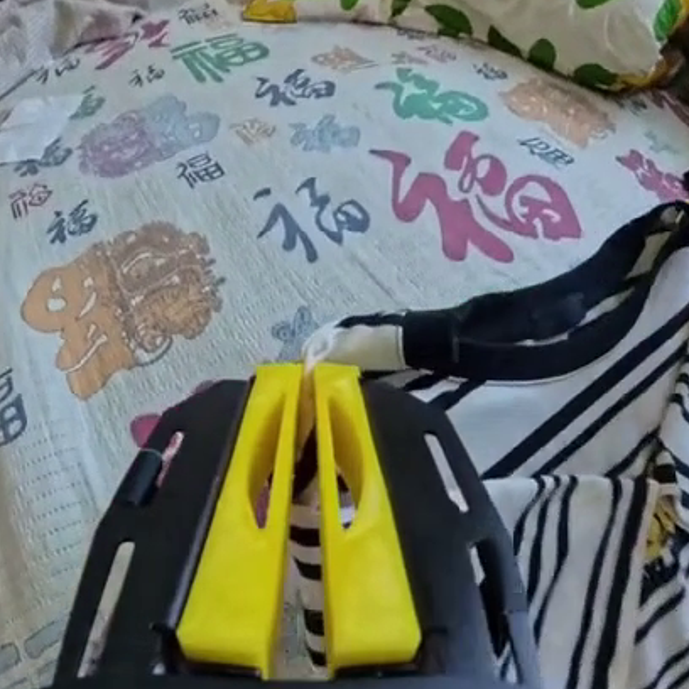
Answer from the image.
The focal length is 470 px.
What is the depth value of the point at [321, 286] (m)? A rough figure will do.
0.44 meters
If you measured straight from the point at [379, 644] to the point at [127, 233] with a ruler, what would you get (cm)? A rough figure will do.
50 centimeters
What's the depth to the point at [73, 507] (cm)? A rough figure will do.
30 centimeters
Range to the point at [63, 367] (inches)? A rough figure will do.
15 inches
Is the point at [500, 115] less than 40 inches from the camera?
yes
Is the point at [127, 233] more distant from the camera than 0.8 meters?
no
